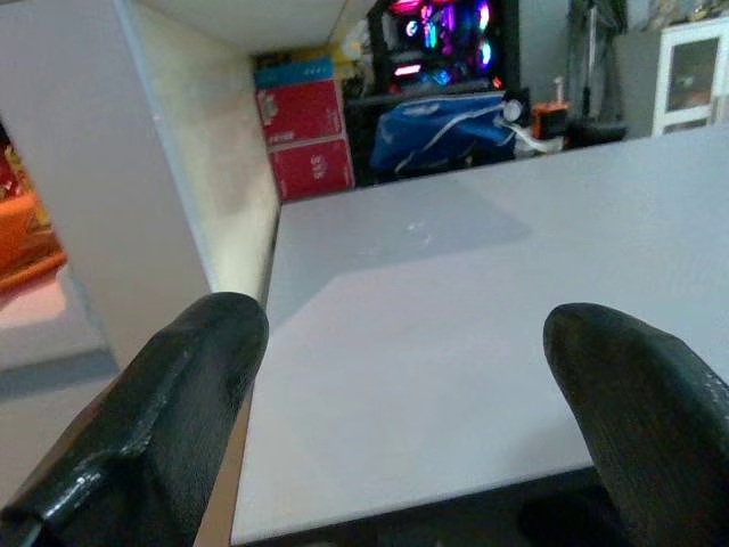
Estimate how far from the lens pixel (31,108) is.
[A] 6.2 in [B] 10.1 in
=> B
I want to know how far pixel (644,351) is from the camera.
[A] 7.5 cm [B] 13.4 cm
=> A
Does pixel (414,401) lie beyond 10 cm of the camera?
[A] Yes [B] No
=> A
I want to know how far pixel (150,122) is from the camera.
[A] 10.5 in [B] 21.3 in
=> A
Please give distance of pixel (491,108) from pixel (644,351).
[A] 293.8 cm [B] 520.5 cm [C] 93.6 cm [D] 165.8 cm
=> C
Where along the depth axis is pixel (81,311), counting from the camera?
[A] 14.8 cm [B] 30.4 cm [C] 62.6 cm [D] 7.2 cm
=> B
